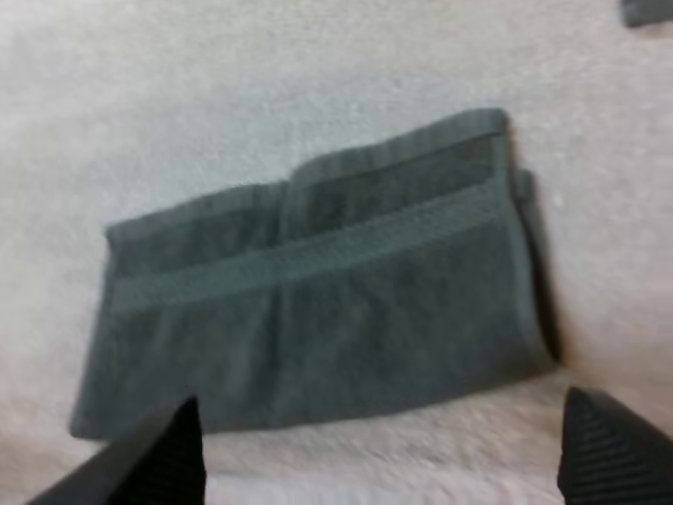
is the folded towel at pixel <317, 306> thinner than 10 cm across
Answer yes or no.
No.

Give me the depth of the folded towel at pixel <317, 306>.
371 mm.

